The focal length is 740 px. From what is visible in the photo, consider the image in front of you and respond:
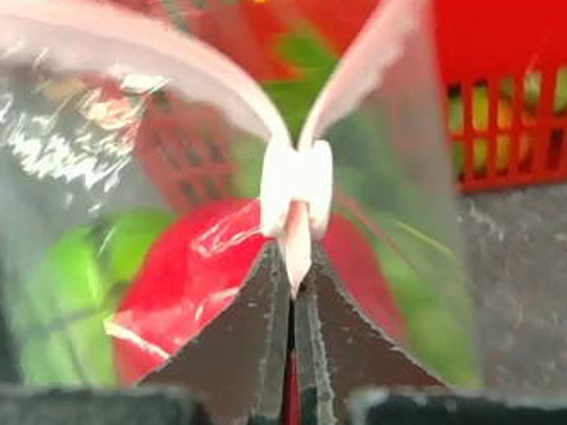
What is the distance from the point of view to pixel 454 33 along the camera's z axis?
387 mm

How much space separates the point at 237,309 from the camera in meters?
0.11

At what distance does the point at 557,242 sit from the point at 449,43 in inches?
6.13

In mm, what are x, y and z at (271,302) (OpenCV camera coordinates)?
(-2, 13, 109)

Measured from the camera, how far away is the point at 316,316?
0.10 meters

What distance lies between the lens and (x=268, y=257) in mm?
129

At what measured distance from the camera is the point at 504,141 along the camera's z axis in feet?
1.52

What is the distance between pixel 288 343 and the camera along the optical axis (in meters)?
0.10

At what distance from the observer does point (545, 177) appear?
485 millimetres

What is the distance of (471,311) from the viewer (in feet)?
1.43

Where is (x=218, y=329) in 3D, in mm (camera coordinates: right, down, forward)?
(-8, 15, 98)

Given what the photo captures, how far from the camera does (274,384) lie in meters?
0.08

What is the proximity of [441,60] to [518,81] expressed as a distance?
0.05 metres

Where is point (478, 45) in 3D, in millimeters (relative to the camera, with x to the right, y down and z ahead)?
(106, -90, 393)
